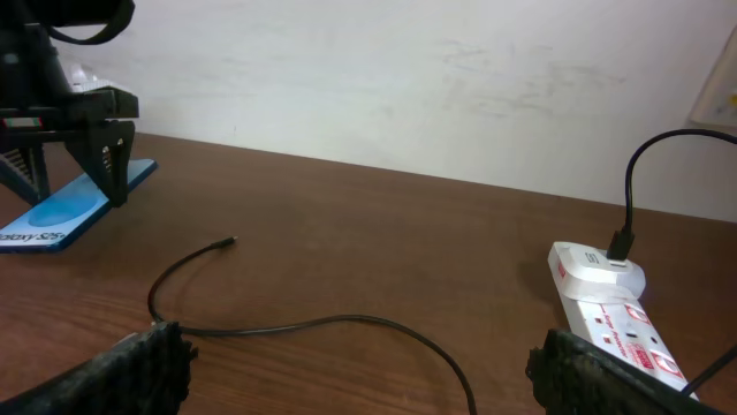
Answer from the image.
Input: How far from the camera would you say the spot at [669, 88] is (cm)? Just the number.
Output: 50.1
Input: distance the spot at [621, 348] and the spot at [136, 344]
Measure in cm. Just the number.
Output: 33.8
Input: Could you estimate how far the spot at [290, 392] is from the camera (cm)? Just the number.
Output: 26.7
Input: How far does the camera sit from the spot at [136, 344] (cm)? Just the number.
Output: 7.8
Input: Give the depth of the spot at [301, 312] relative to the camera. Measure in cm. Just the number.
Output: 33.5
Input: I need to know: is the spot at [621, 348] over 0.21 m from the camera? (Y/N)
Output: Y
